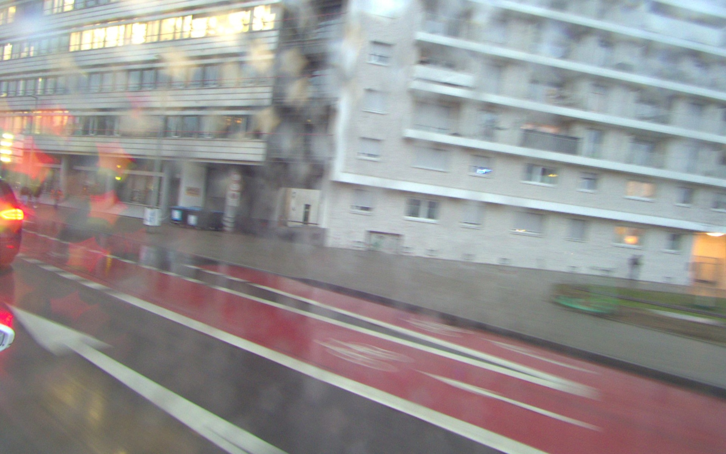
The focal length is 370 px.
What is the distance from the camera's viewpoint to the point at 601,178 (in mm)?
24361

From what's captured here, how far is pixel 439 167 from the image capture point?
23.0 meters

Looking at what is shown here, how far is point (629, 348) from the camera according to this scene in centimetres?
652

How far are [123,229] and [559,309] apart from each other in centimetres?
2049

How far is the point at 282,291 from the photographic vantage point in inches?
346

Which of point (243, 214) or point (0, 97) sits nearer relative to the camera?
point (243, 214)

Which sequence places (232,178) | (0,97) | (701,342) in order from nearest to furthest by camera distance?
1. (701,342)
2. (232,178)
3. (0,97)

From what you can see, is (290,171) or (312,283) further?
(290,171)

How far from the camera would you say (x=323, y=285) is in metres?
10.2

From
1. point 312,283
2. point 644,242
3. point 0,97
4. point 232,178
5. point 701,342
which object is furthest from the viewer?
point 0,97

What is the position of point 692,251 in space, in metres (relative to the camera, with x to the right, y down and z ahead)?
(22.91, 0.99, 26.03)

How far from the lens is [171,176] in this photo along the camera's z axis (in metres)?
26.5

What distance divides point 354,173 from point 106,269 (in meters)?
15.2

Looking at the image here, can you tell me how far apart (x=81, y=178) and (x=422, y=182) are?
28.5 meters

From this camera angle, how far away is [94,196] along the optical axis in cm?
3063

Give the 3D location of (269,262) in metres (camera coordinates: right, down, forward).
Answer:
(-3.43, 0.87, 13.46)

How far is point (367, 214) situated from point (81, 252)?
49.0ft

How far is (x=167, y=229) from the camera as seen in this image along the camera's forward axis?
868 inches

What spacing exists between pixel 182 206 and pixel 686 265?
35.9m

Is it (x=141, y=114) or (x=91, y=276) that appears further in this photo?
(x=141, y=114)

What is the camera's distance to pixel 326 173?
891 inches

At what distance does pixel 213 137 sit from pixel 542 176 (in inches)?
849

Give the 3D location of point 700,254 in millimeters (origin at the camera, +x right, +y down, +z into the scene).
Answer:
(26266, 1316, 29183)
